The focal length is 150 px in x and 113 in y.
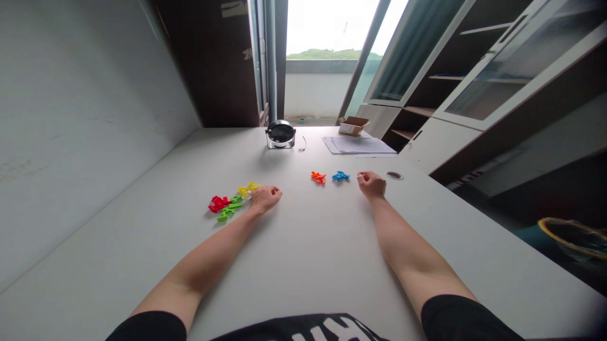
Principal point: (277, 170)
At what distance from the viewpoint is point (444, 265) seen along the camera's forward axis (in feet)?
0.909

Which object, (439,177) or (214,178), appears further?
(439,177)

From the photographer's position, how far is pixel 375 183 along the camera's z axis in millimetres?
470

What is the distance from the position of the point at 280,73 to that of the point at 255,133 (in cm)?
125.2

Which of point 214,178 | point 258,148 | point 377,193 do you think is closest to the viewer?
point 377,193

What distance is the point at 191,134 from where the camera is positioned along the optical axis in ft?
3.371

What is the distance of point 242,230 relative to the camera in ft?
1.181

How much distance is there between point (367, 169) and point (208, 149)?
80.1 centimetres

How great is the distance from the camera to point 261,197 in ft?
1.481

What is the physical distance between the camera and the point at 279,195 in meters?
0.468

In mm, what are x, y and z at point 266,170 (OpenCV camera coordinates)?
(-49, 2, 648)

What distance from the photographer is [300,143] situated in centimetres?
85.8

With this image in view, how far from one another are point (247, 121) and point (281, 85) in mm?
1088

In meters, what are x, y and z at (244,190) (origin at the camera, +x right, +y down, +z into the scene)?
(-0.120, 0.101, 0.543)

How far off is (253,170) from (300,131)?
588 millimetres

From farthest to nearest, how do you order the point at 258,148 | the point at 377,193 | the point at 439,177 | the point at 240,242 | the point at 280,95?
the point at 280,95, the point at 439,177, the point at 258,148, the point at 377,193, the point at 240,242

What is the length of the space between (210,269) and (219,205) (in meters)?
0.223

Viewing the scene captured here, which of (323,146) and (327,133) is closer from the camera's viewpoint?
(323,146)

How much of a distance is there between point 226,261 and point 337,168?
570 mm

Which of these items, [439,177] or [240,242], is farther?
[439,177]

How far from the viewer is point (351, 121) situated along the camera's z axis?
937mm

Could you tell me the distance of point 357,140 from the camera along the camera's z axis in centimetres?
89.2

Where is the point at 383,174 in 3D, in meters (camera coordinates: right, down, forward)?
(0.456, 0.026, 0.635)
